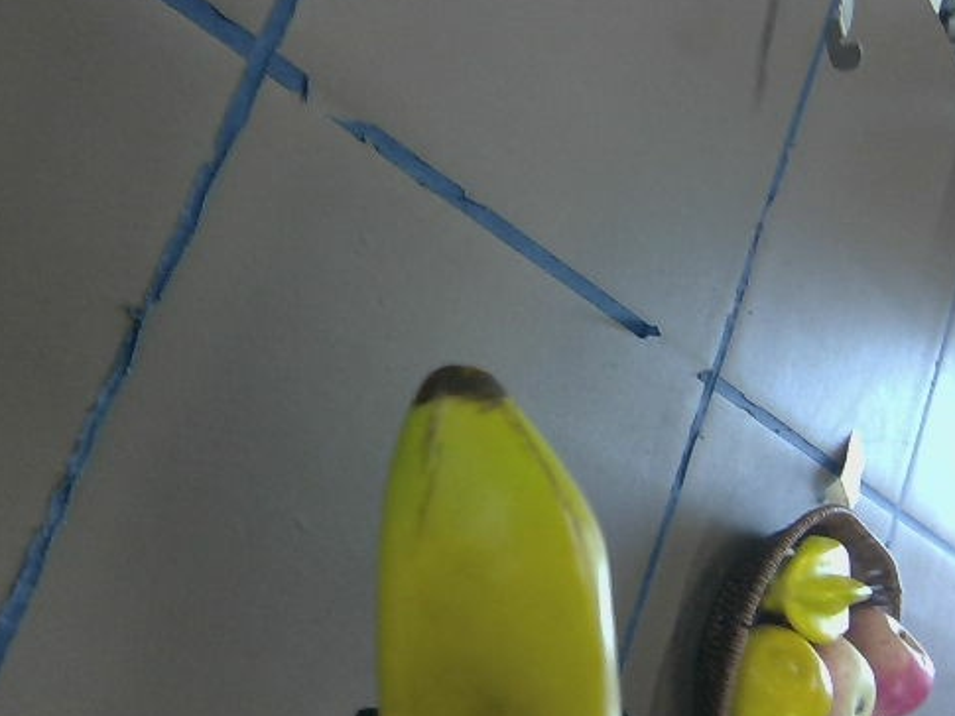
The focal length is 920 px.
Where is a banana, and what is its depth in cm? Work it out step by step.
Position in the image: (497, 652)
Edge pixels: (381, 553), (605, 553)
Apparent size = 605 - 381 = 224 px
Real size ≈ 3.4 cm
Distance from the camera = focal length * real size / apparent size = 920 * 3.4 / 224 = 14.0 cm
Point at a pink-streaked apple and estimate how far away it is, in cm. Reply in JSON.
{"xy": [904, 667], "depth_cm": 70.1}
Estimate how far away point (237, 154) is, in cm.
35.3
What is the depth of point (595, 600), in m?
0.130
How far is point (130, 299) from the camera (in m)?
0.331
